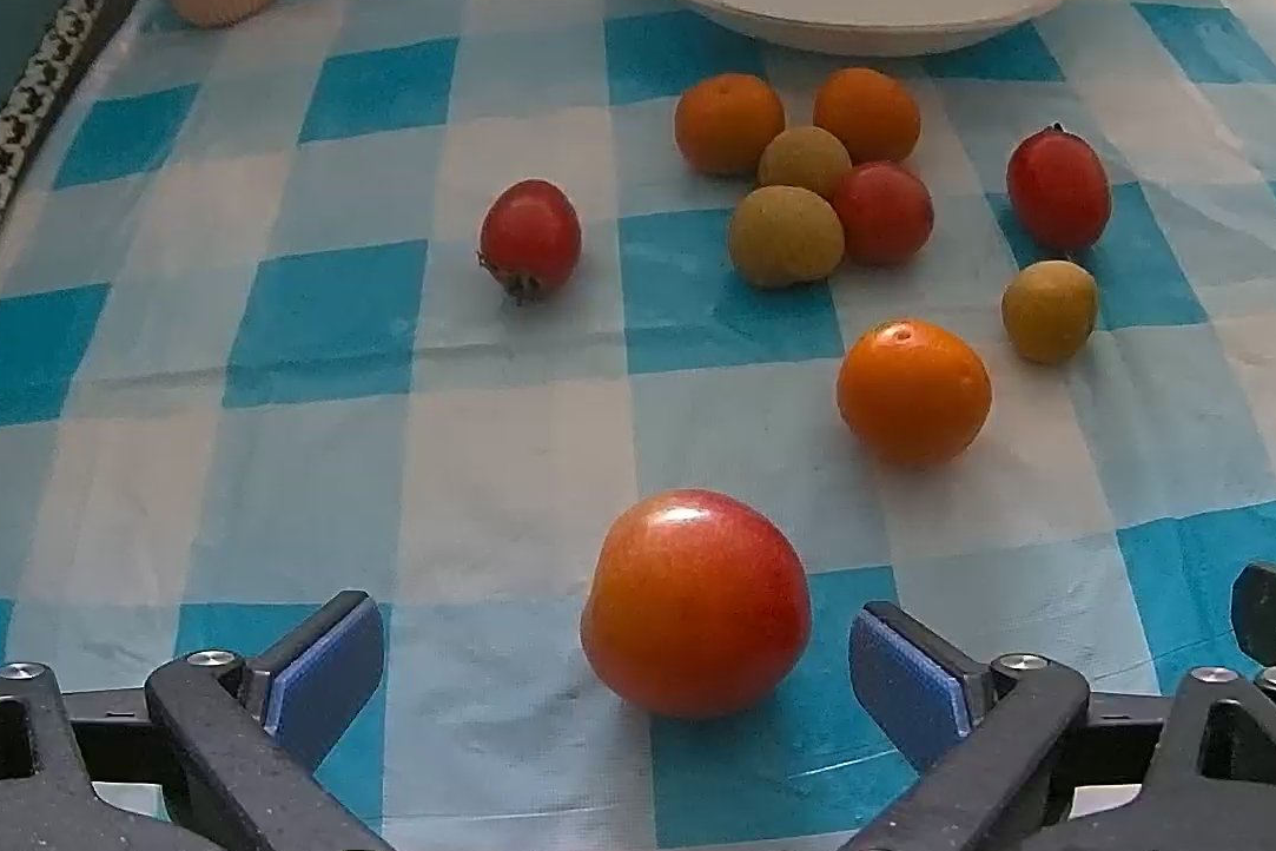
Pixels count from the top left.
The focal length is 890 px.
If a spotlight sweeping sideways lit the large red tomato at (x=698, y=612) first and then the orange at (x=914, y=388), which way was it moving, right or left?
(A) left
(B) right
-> (B) right
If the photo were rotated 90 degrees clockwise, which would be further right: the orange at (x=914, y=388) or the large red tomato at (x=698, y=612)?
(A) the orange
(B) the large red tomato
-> (A) the orange
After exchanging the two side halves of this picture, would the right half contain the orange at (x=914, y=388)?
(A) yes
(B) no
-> (B) no
